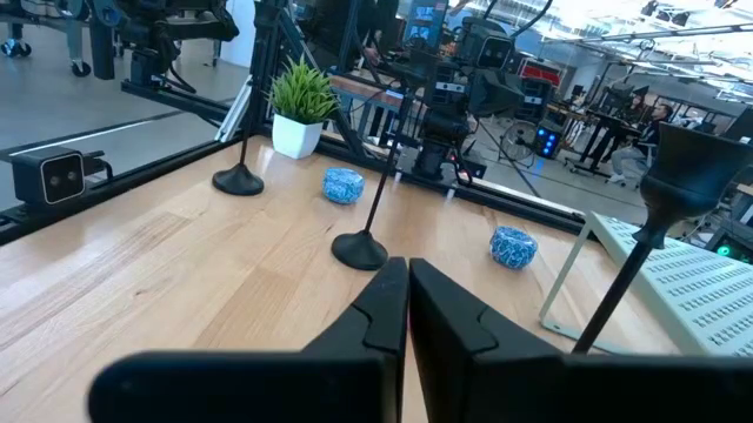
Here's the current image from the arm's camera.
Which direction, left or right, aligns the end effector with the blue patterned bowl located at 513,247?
Right
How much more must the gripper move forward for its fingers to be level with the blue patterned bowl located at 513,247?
Roughly 0.371m
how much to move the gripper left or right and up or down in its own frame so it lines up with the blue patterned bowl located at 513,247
0.177m right and 0.176m down
